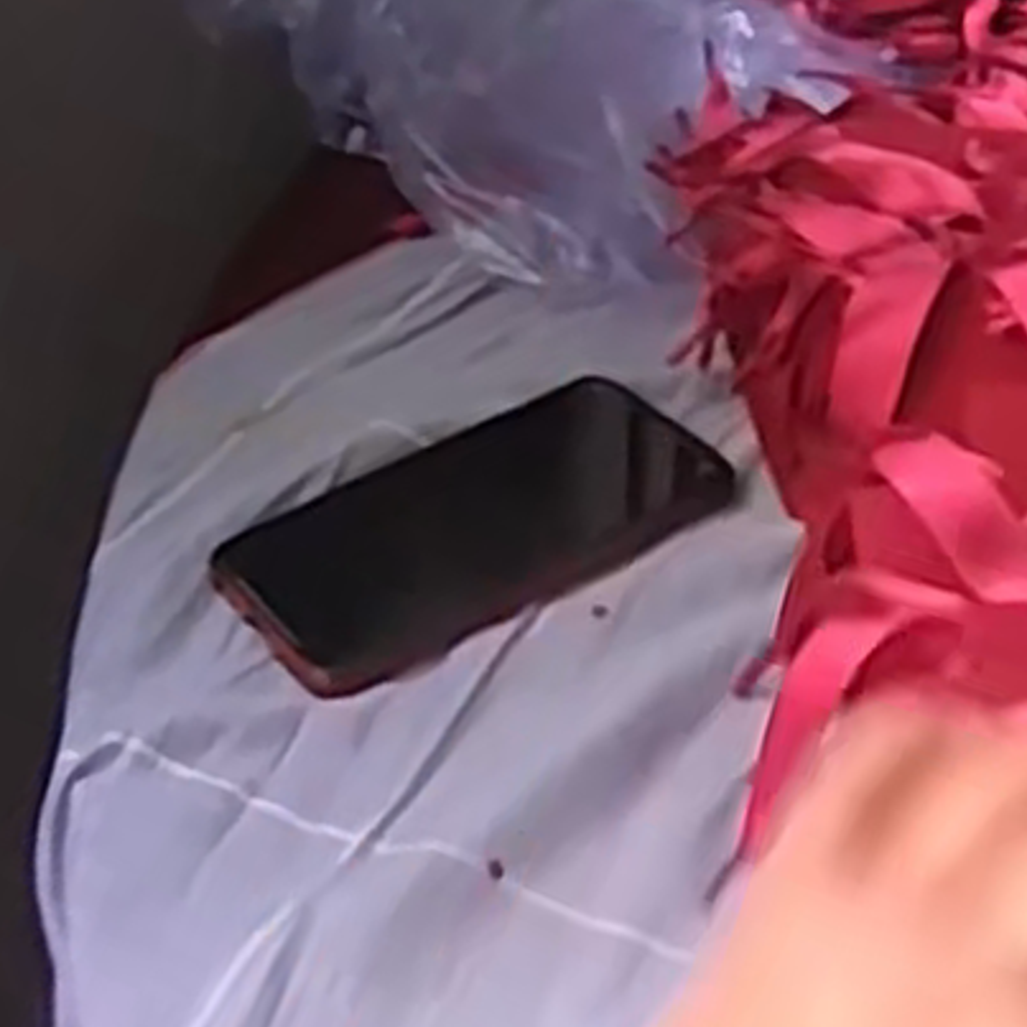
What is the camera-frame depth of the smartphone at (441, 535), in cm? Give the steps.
Edge pixels: (259, 635), (694, 432)
True size across the view: about 15.7 cm
Size in pixels = sqrt((694 - 259)^2 + (635 - 432)^2) = 480 px
Focal length: about 1780 px
Distance from the camera = focal length * true size / size in pixels = 1780 * 15.7 / 480 = 58.2 cm
